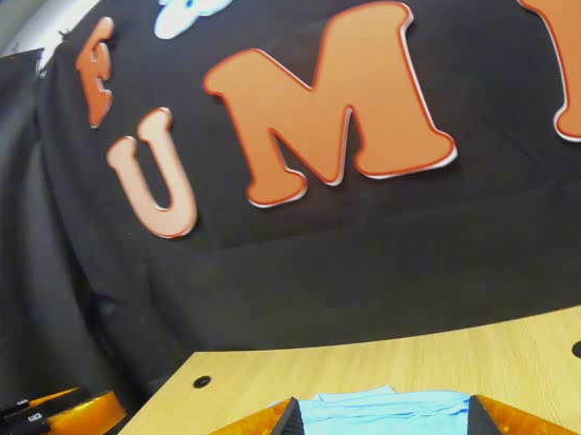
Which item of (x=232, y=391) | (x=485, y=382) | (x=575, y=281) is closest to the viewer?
(x=485, y=382)

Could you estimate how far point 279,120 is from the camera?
514mm

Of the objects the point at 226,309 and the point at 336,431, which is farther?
the point at 226,309

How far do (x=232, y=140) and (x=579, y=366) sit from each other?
0.693m

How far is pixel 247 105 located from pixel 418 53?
0.274 metres

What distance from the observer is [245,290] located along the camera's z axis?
0.699 meters

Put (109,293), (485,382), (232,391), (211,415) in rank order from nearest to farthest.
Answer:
(485,382)
(211,415)
(232,391)
(109,293)

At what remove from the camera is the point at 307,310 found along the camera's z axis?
0.660 m

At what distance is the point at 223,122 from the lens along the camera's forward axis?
1.843 feet

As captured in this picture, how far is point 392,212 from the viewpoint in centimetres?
50.7

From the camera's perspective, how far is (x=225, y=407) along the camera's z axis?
576 millimetres

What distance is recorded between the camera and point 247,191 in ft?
1.941

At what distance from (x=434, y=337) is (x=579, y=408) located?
1.070 ft

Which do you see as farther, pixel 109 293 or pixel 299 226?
pixel 109 293

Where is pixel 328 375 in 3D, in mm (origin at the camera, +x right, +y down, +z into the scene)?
(59, 337, 577)

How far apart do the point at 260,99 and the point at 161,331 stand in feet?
2.393

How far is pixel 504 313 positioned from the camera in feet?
1.658

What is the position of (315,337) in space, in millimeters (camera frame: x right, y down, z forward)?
(46, 290, 687)

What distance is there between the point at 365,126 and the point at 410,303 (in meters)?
0.361

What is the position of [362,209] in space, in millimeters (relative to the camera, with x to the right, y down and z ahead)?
(111, -16, 523)

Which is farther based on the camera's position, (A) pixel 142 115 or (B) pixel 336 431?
(A) pixel 142 115

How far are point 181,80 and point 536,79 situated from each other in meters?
0.579

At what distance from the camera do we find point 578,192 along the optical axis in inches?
14.69
